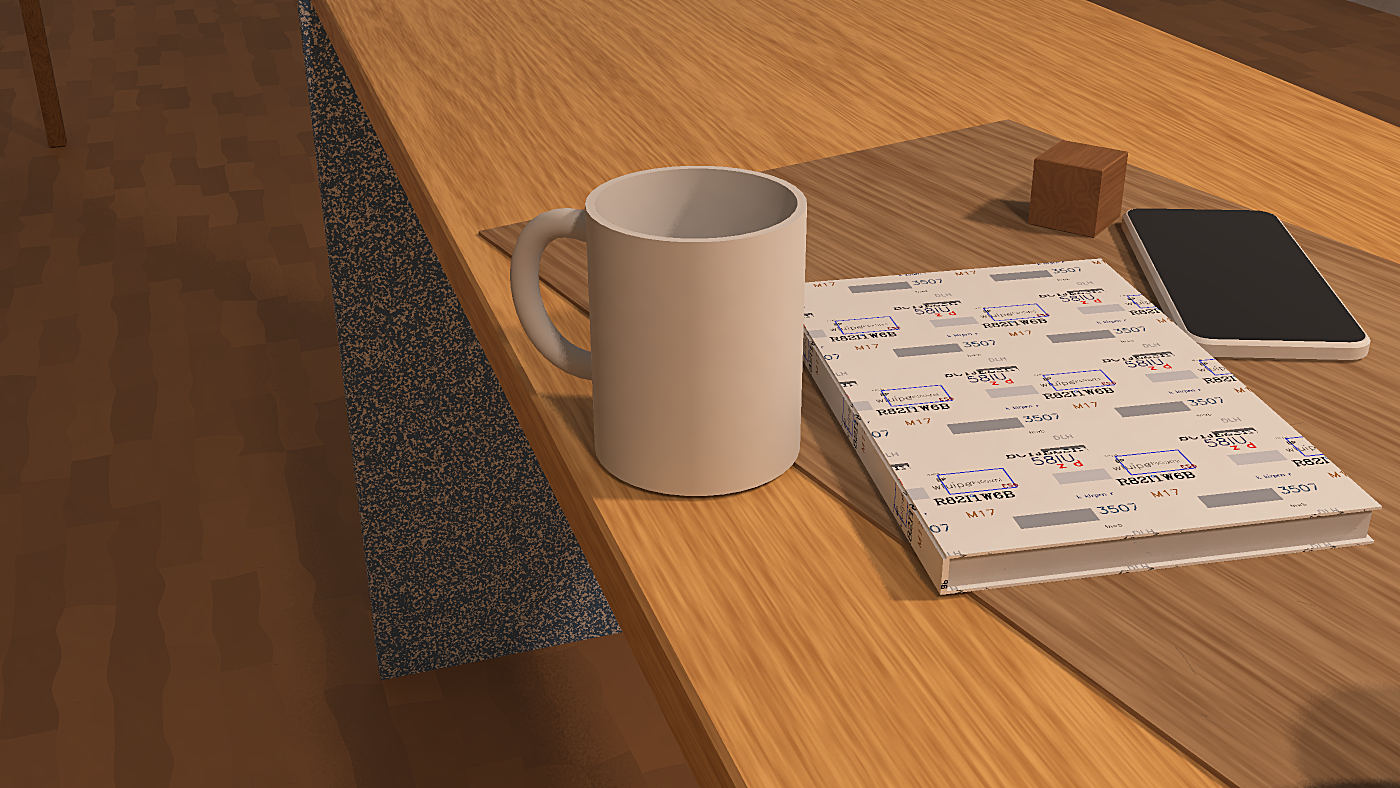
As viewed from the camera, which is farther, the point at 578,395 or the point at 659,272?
the point at 578,395

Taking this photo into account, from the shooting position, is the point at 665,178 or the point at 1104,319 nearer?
the point at 665,178

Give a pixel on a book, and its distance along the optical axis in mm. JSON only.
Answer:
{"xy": [1061, 429], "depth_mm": 516}

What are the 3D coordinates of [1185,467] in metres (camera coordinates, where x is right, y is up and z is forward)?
(0.155, -0.023, 0.493)

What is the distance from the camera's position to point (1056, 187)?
2.322 feet

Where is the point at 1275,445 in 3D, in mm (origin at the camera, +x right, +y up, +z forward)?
(188, -17, 506)

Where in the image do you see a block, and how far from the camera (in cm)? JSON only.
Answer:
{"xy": [1077, 188], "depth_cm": 70.2}

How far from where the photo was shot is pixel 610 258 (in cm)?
47.9

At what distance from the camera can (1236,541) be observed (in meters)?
0.469

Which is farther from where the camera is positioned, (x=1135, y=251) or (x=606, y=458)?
(x=1135, y=251)

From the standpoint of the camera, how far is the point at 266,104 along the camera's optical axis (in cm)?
335.8

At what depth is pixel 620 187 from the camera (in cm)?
51.5

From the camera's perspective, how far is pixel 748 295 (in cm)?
47.6

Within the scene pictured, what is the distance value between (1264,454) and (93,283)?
2295 millimetres

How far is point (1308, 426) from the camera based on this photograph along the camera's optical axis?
0.545 m

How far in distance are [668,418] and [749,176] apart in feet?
0.294

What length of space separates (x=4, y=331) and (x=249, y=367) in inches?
16.47

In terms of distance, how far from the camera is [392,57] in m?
1.002

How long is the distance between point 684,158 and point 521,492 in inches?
29.61
